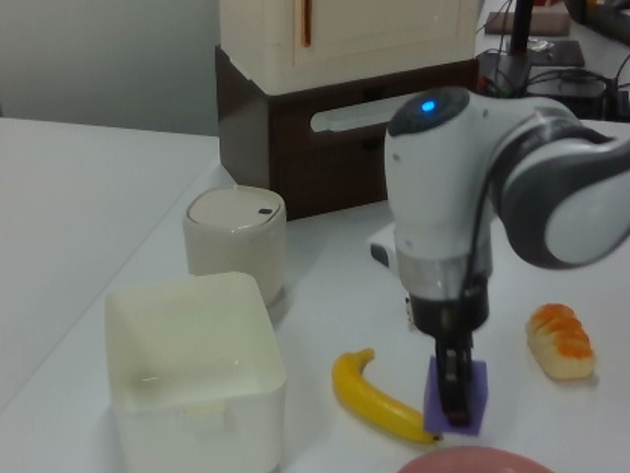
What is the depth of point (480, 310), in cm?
88.9
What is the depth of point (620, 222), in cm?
72.3
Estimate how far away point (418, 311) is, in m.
0.901
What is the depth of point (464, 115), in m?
0.767
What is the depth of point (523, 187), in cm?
73.5
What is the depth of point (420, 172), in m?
0.786
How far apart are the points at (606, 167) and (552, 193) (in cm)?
4.3
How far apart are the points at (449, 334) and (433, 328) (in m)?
0.015
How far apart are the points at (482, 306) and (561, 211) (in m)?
0.186
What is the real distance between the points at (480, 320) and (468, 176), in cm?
16.5
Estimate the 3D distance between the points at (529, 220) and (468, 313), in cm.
16.4
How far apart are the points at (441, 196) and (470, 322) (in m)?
0.151
